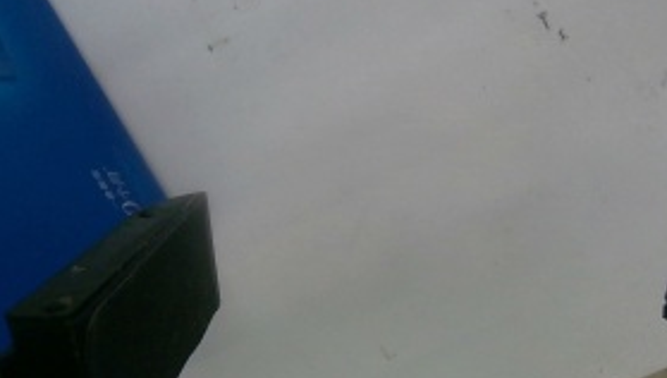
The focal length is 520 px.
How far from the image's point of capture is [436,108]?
0.220m

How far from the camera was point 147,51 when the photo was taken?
0.243 m

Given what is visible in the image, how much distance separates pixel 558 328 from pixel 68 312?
8.43 inches

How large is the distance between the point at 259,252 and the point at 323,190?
0.044m

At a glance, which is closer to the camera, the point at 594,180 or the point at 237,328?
the point at 594,180

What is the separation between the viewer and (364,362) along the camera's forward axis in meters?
0.247

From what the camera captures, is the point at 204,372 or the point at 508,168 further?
the point at 204,372

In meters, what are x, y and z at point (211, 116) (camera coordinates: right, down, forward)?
(-0.055, -0.033, 0.242)

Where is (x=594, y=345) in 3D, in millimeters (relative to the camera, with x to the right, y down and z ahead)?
(118, 71, 223)

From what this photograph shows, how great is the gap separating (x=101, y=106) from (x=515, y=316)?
8.21 inches

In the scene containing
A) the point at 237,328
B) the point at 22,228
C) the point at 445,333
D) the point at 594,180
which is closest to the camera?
the point at 22,228

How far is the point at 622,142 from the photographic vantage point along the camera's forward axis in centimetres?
20.6

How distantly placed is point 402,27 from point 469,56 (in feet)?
0.102

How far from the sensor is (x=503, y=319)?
0.753 feet

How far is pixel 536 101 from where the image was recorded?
0.692ft

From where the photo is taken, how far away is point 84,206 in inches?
7.97

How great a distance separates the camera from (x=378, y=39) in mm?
220

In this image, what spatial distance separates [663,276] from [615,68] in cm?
9.3

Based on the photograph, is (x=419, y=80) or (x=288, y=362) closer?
(x=419, y=80)

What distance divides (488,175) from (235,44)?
126 millimetres

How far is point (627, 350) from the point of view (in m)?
0.220

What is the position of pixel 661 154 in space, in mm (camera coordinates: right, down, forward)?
(138, -15, 204)

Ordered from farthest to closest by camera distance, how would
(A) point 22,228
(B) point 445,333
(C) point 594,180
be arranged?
(B) point 445,333
(C) point 594,180
(A) point 22,228
